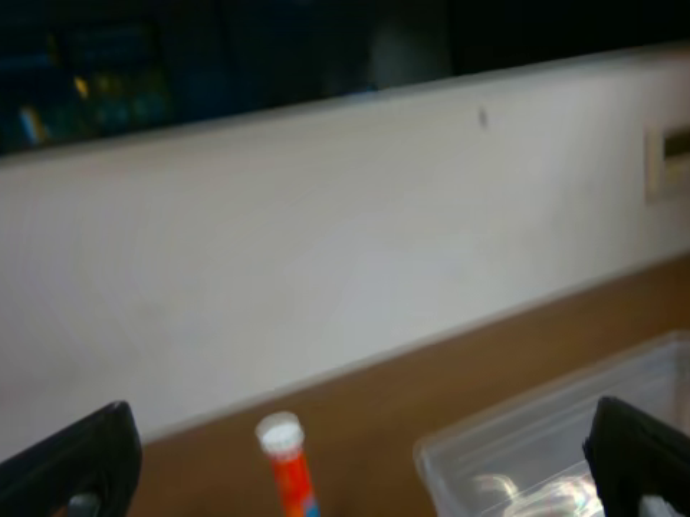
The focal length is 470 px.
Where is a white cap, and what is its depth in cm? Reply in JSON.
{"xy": [278, 431], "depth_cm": 38.7}
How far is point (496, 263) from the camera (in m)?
0.795
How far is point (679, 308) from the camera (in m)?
0.755
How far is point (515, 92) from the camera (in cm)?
73.8
